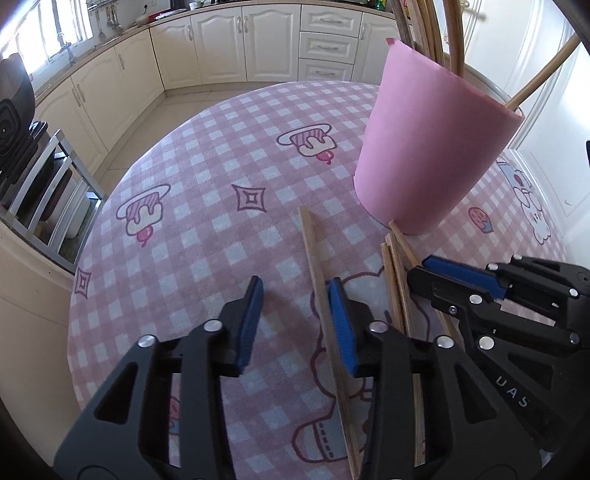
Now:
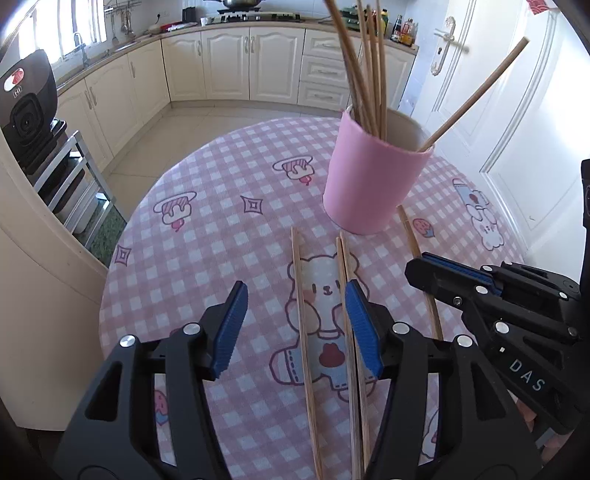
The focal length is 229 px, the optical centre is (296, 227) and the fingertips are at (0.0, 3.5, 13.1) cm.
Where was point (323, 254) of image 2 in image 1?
[364, 272]
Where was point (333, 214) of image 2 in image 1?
[374, 204]
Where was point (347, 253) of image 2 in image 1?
[400, 266]
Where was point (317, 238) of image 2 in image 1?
[353, 245]
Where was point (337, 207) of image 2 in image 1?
[382, 192]
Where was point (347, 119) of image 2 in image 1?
[406, 53]
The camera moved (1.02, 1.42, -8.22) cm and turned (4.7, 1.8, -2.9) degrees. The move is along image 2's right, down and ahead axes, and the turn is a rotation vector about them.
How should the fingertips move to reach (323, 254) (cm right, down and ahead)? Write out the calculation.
In image 1: (364, 272)
Lens distortion: small
Corrected for the turn = (364, 272) rotated by (-4.7, -1.8, 2.9) degrees = (355, 295)
Shift in y = 295 - 254 = 41 px
Pixels from centre = 295 - 227 = 68 px
Depth = (focal length * move down - pixels from centre * move ahead) / shift = (229 * 1.42 - 68 * (-8.22)) / 41 = (325.18 - (-558.96)) / 41 = 884.14 / 41 = 21.6 cm
Right of the camera = (x - centre x) * depth / focal length = (323 - 296) * 21.6 / 229 = 2.5 cm
Down from the camera = (y - centre y) * depth / focal length = (254 - 227) * 21.6 / 229 = 2.5 cm
From the fingertips = (right, down, depth) - fingertips = (2.5, 2.5, 21.6) - (0.0, 3.5, 13.1) = (2.5, -1.0, 8.5) cm
Would closing now pinch that exact spot? no
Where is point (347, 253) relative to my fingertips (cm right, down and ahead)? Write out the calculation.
In image 1: (400, 266)
Lens distortion: too large to triangulate
Depth ~ 21.0 cm
Right of the camera = (x - centre x) * depth / focal length = (347 - 296) * 21.0 / 229 = 4.7 cm
Down from the camera = (y - centre y) * depth / focal length = (253 - 227) * 21.0 / 229 = 2.4 cm
From the fingertips = (right, down, depth) - fingertips = (4.7, 2.4, 21.0) - (0.0, 3.5, 13.1) = (4.7, -1.1, 7.9) cm
Would closing now pinch that exact spot? no
